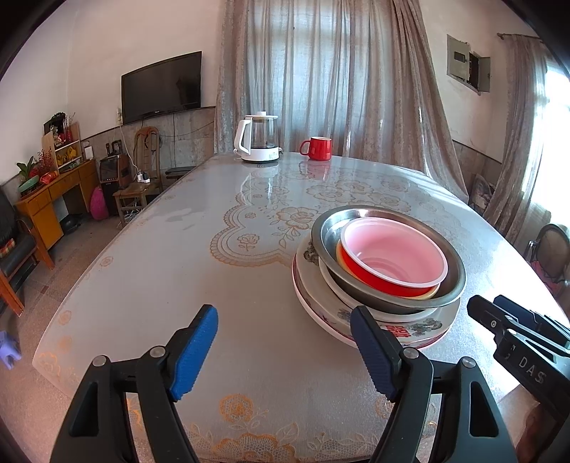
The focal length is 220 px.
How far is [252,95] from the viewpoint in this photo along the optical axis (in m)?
1.548

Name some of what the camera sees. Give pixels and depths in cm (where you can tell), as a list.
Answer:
- red mug (318, 147): 73.7 cm
- lace-patterned table (178, 271)
- red plastic bowl (379, 273): 15.8 cm
- steel basin (452, 285): 16.2 cm

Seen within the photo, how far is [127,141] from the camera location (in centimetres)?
172.2

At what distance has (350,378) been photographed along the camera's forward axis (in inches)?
6.22

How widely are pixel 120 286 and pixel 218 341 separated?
0.528 ft

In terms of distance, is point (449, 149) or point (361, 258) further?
point (449, 149)

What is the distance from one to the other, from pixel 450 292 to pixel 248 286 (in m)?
0.211

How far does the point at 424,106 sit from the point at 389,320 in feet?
6.757

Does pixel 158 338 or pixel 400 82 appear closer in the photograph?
pixel 158 338

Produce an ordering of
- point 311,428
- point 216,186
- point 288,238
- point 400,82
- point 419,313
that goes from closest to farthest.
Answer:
point 311,428
point 419,313
point 288,238
point 216,186
point 400,82

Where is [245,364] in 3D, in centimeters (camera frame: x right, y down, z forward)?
(-3.3, 10.0, 16.8)

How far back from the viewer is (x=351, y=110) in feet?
5.055

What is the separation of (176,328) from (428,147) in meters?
2.100

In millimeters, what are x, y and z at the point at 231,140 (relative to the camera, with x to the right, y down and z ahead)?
(-470, -982, 1779)

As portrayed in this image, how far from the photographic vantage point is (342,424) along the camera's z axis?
12.4 centimetres

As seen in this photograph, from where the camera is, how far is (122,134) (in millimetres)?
1674

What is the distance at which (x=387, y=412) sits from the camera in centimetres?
12.8

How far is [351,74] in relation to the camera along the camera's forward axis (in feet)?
4.397
